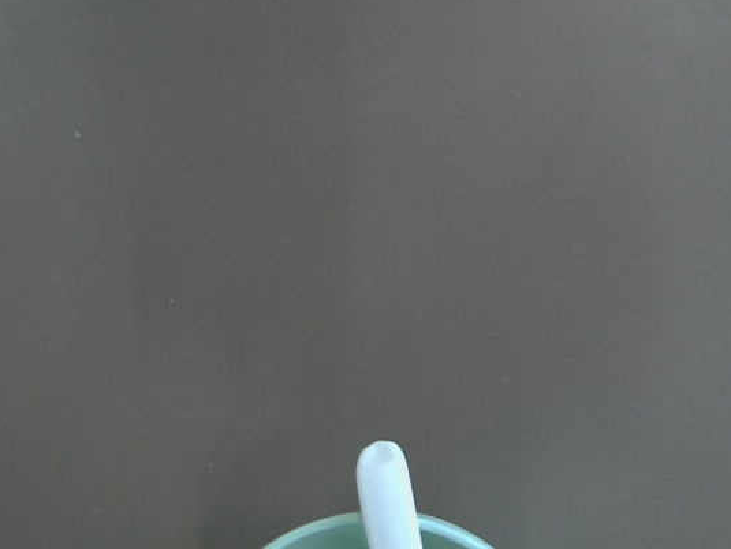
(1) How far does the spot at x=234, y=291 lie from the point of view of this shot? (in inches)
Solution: 11.4 in
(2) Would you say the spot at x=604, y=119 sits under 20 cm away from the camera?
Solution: No
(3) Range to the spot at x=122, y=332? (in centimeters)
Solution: 29.9 cm
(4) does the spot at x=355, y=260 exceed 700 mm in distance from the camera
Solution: No
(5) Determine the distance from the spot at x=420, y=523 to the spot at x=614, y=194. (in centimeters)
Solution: 15.1 cm
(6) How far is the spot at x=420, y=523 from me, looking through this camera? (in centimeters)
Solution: 20.7 cm
